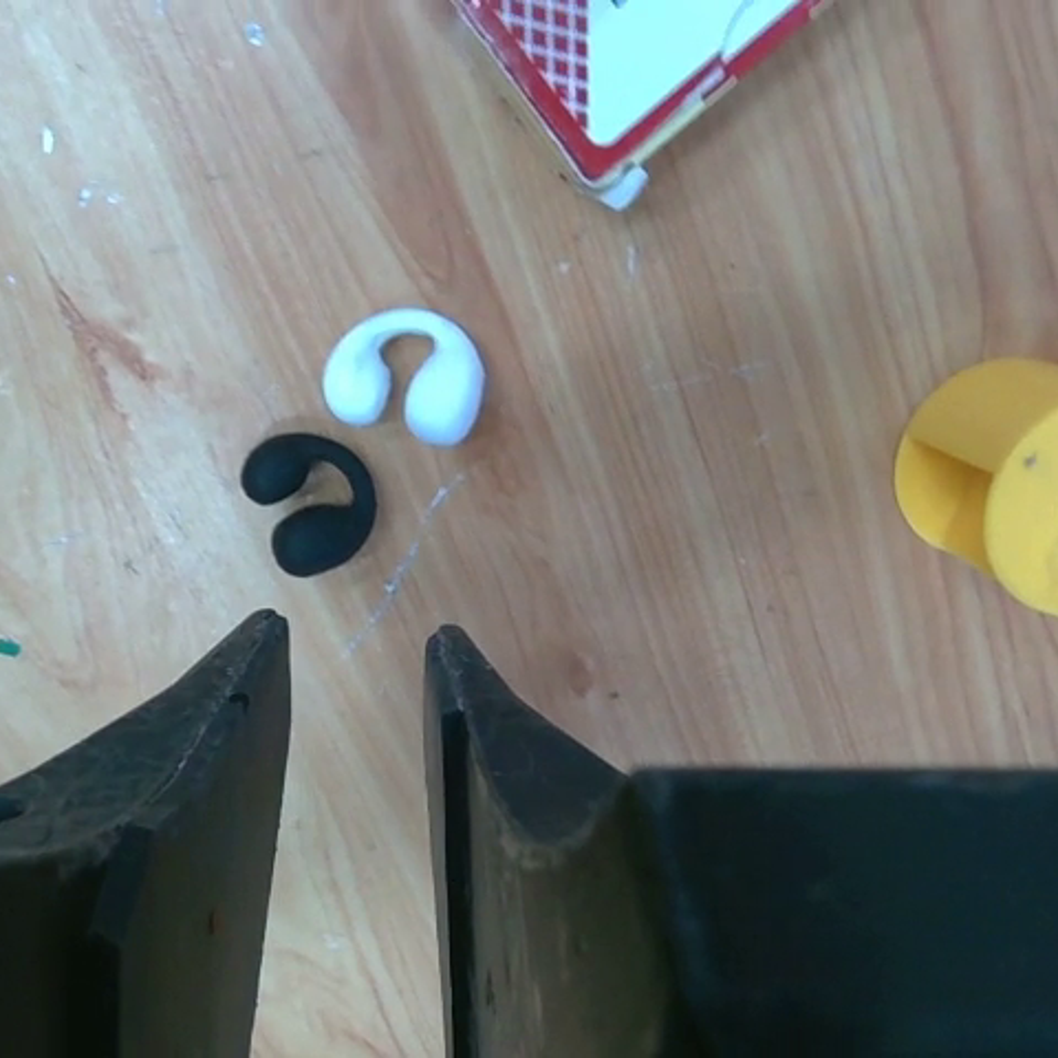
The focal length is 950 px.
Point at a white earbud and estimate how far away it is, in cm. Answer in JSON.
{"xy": [450, 380], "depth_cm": 16.2}
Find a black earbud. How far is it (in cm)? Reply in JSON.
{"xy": [320, 538], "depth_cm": 17.3}
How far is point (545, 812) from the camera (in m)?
0.073
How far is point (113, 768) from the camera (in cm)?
8.5
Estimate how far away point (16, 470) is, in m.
0.181
